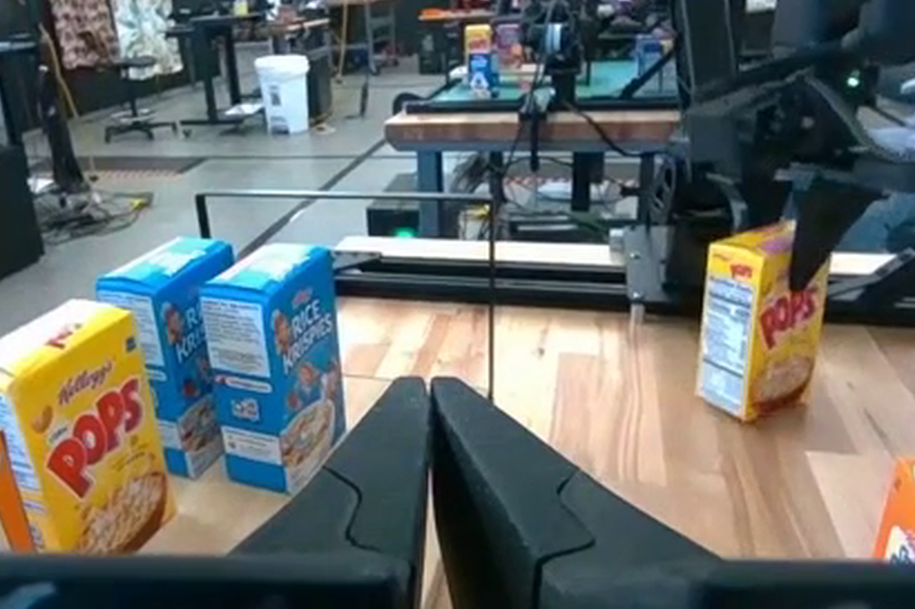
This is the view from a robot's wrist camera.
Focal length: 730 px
deeper of the yellow box at [762, 322] and the blue box at [152, 288]:
yellow box
the yellow box at [762, 322] longest visible dimension (millimeters):
139
gripper opening for the yellow box at [762, 322] (millimeters):
90
the blue box at [152, 288] → the yellow box at [762, 322] length (millimeters):
394
